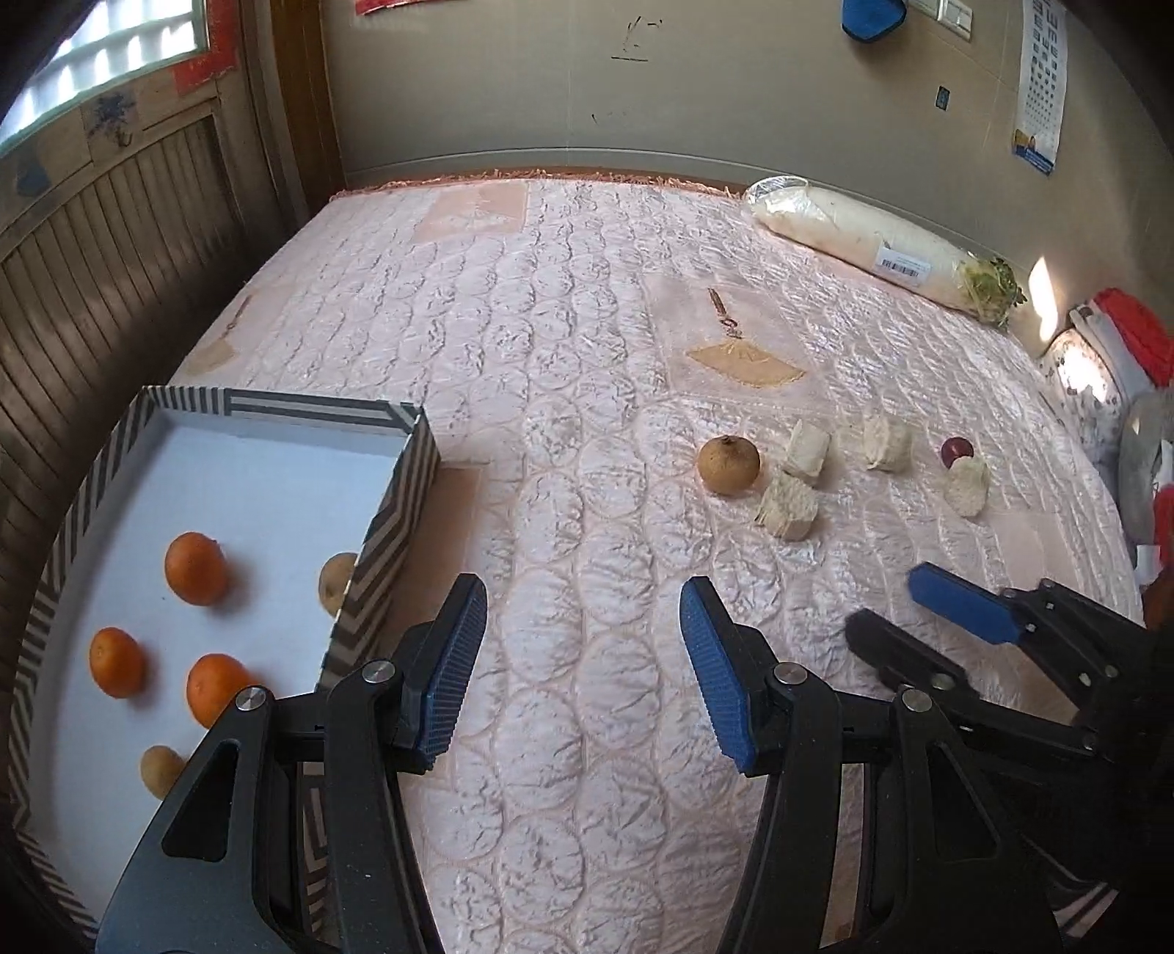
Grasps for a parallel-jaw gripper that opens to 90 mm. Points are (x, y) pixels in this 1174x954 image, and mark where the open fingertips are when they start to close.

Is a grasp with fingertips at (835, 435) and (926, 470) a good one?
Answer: Yes

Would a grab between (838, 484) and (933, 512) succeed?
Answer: No

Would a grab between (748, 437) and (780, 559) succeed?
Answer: No

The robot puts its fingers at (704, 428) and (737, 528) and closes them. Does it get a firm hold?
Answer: Yes

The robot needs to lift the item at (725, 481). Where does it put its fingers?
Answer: [[711, 420], [743, 539]]

